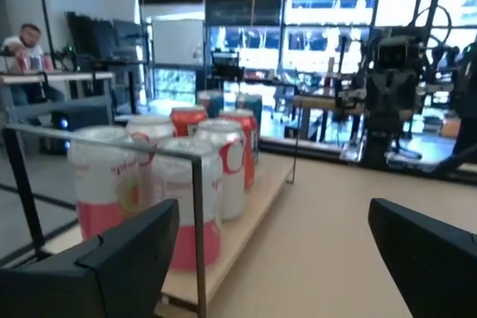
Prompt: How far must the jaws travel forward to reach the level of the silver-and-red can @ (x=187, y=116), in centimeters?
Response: about 33.8 centimeters

